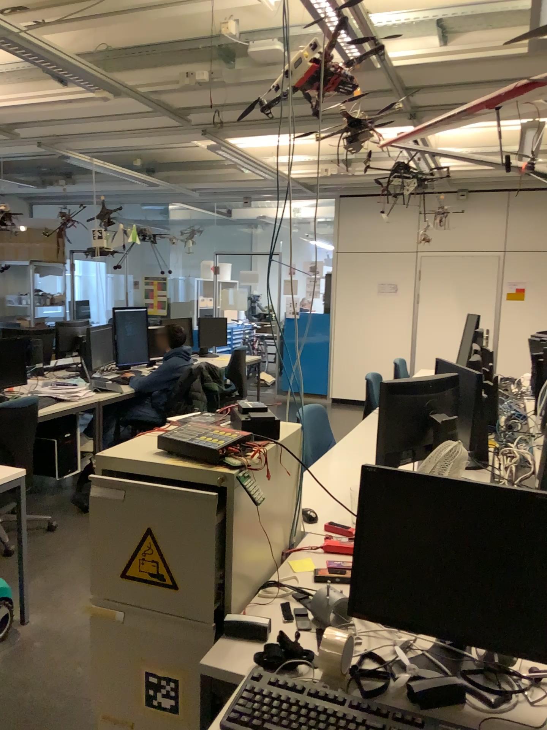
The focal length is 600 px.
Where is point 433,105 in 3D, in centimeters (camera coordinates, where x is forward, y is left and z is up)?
(372, -99, 154)

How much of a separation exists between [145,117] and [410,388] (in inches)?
127

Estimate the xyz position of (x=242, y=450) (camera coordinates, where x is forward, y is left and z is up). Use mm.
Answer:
(1663, 83, -257)

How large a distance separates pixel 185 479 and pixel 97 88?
3.08 metres

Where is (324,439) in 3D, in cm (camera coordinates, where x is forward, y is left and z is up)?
(326, -28, -44)

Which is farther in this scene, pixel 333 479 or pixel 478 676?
pixel 333 479

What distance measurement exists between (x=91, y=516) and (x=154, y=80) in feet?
10.7

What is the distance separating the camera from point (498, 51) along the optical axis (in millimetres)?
3363

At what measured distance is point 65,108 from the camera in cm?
448

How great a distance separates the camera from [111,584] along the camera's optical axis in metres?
1.61

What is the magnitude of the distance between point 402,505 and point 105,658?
921mm

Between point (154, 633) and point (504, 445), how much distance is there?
280cm

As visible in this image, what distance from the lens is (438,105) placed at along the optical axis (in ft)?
12.1

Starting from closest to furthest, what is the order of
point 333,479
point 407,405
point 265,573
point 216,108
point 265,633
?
1. point 265,633
2. point 265,573
3. point 407,405
4. point 333,479
5. point 216,108

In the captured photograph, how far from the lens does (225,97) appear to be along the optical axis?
13.2 feet

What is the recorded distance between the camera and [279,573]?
1.79m

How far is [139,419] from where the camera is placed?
14.8 ft

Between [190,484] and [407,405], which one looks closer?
[190,484]

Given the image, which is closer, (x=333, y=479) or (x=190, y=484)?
(x=190, y=484)

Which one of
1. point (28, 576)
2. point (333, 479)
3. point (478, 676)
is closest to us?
point (478, 676)

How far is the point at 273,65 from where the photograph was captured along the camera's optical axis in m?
3.72

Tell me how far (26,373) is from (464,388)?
11.1 feet

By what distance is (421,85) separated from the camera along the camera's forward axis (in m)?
3.65
